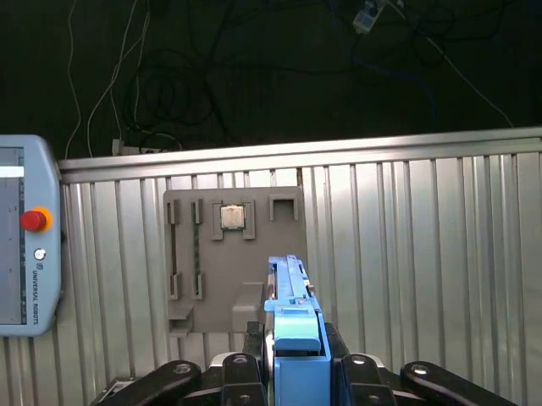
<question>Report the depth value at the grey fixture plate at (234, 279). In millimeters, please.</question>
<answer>503 millimeters</answer>
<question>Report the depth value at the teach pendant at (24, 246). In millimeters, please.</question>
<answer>483 millimeters</answer>
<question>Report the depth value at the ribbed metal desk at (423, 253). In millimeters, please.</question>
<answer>502 millimeters</answer>
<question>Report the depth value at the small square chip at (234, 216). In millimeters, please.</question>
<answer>488 millimeters</answer>
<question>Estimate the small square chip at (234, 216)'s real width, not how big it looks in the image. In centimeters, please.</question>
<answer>3.5 centimeters</answer>
